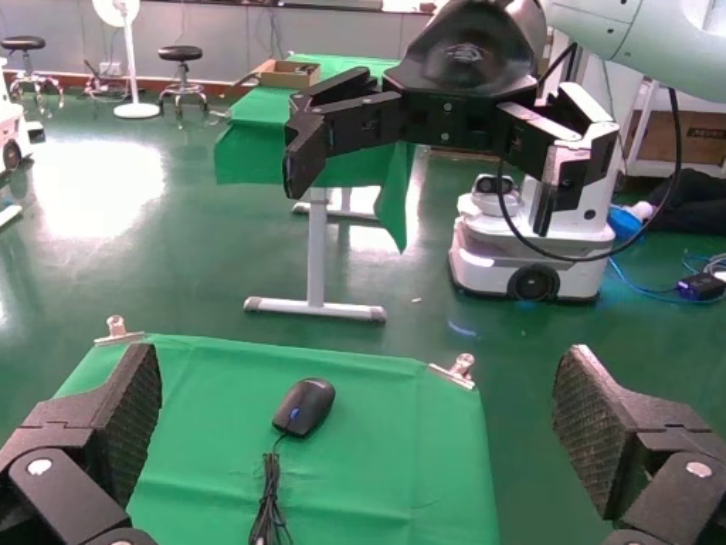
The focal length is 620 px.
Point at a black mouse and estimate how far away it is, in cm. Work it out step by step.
Location: (308, 399)
Edges: (287, 434), (323, 379)
Size in pixels = √((323 - 287)² + (434 - 379)²) = 66 px
Actual size ≈ 9.2 cm
Distance = focal length × actual size / size in pixels = 620 × 9.2 / 66 = 86.4 cm
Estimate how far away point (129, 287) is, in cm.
251.6
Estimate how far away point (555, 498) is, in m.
1.67
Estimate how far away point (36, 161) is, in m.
3.69
